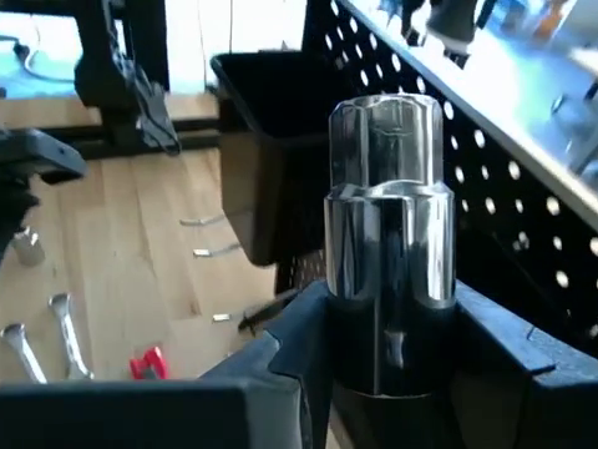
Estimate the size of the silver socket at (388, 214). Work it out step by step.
Physical size: about 6.0 cm
Opposite edges: (387, 95), (391, 396)
Apparent size = sqrt((391 - 387)^2 + (396 - 95)^2) = 301 px
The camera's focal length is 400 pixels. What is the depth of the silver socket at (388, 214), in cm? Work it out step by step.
Distance = focal length * physical size / apparent size = 400 * 6.0 / 301 = 8.0 cm
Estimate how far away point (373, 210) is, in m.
0.08
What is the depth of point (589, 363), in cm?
6.1
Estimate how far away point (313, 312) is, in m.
0.08
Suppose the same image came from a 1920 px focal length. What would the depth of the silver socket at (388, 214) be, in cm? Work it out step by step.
Distance = focal length * physical size / apparent size = 1920 * 6.0 / 301 = 38.3 cm
